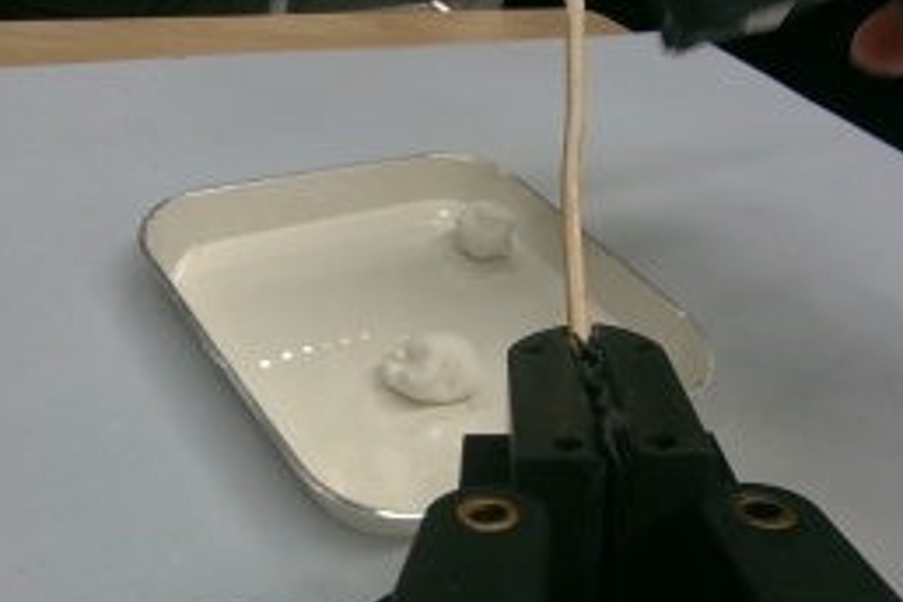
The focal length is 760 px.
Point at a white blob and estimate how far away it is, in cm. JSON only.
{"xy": [432, 365], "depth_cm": 22.7}
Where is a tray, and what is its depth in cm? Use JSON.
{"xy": [313, 267], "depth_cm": 26.7}
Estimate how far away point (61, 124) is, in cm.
30.1
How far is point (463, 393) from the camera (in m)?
0.233
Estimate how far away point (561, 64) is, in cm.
47.7
